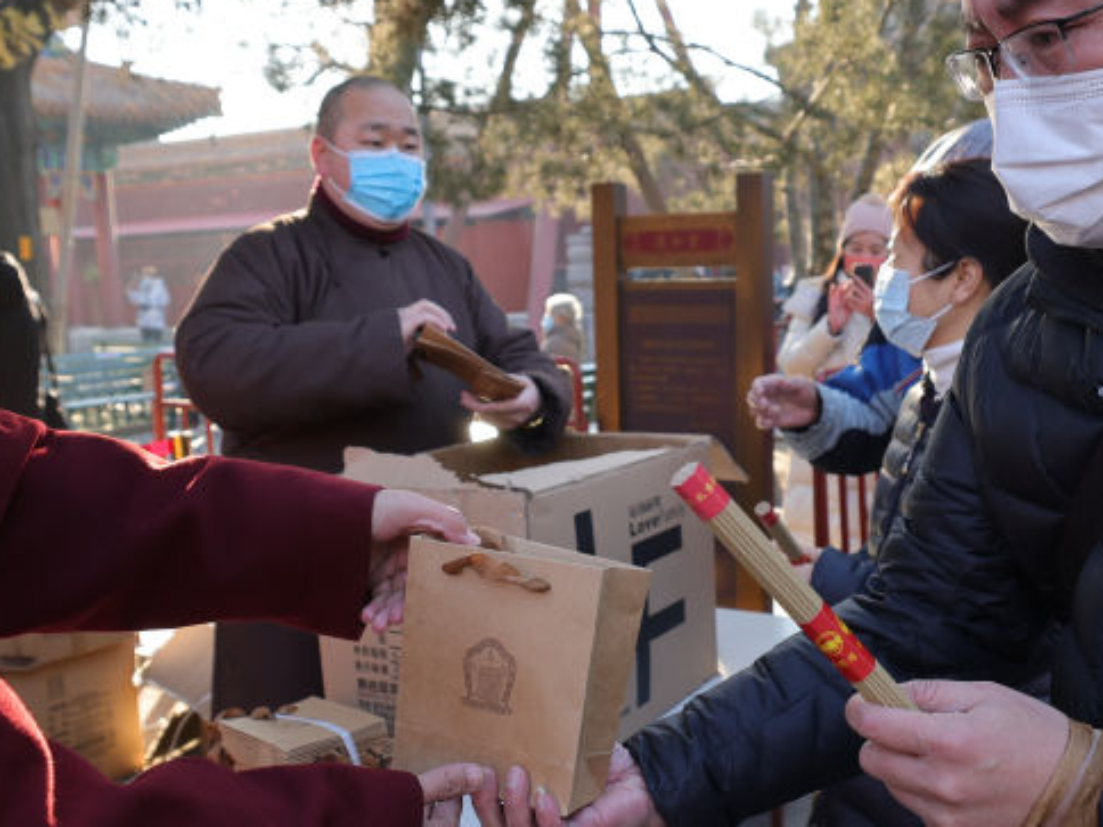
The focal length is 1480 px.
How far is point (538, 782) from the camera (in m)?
0.96
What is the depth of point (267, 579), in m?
0.97
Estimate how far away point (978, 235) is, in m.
1.54
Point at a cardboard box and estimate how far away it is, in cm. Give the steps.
Location: (582, 520)
Edges: (324, 643), (716, 543)
Span in the image = √((716 - 324)² + (643 - 543)²) = 405 px
Actual span ≈ 41.5 cm
Distance = focal length · actual span / span in the image = 1480 · 41.5 / 405 = 151.7 cm
